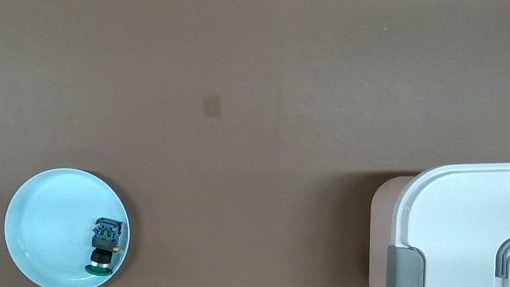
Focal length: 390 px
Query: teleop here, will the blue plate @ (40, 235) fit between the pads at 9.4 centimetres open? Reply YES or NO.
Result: NO.
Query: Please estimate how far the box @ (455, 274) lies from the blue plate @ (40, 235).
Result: 53.9 centimetres.
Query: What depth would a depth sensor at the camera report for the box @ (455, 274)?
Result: 40.9 centimetres.
